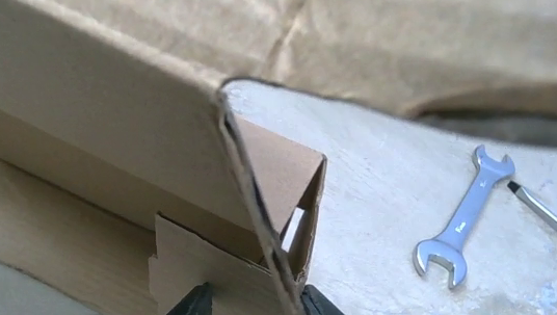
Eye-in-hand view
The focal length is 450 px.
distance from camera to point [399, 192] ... 32.7 centimeters
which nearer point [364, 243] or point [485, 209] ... point [364, 243]
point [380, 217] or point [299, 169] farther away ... point [380, 217]
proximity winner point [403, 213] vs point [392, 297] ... point [392, 297]
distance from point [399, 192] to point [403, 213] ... 2.0 centimeters
